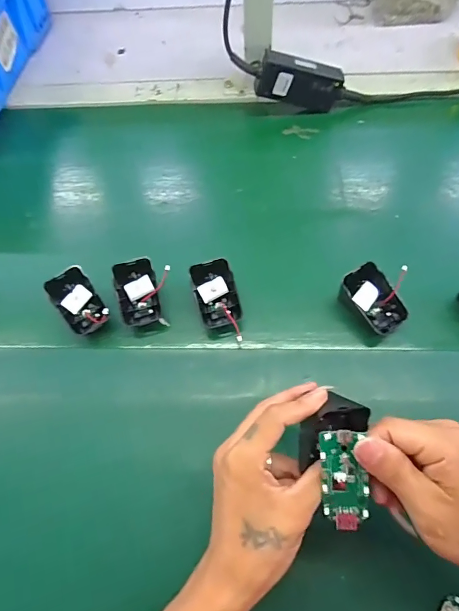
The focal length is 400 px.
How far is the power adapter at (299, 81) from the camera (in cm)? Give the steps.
Endpoints: (259, 71), (340, 94)
Physical size ~ 11.5 cm
Size in pixels = sqrt((340 - 259)**2 + (94 - 71)**2) = 84 px
Distance = focal length * physical size / size in pixels = 400 * 11.5 / 84 = 54.8 cm
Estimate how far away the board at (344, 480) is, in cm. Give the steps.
Endpoints: (342, 430), (348, 531)
Physical size ~ 6.8 cm
Size in pixels = sqrt((348 - 342)**2 + (531 - 430)**2) = 101 px
Distance = focal length * physical size / size in pixels = 400 * 6.8 / 101 = 26.9 cm
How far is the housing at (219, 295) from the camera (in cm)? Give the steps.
Endpoints: (216, 259), (238, 343)
Physical size ~ 9.1 cm
Size in pixels = sqrt((238 - 216)**2 + (343 - 259)**2) = 87 px
Distance = focal length * physical size / size in pixels = 400 * 9.1 / 87 = 41.8 cm
